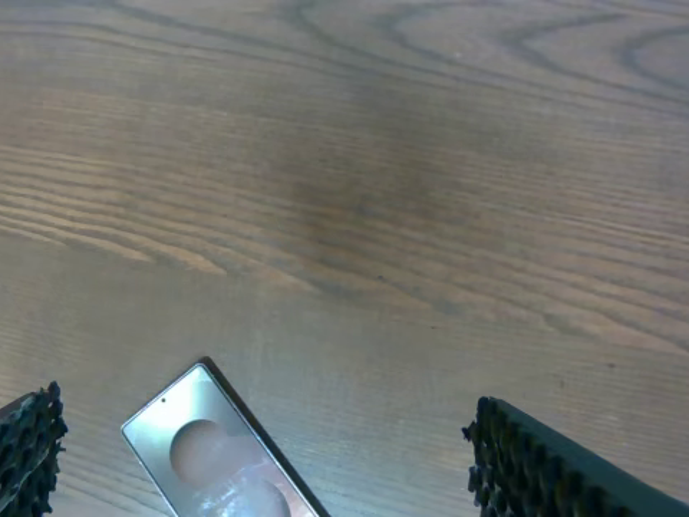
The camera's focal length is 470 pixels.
Checking alignment with the phone: does the arm go left or right?
Answer: Left
Compute the distance along the gripper's forward axis from the finger tips to the phone.
Answer: Approximately 154mm
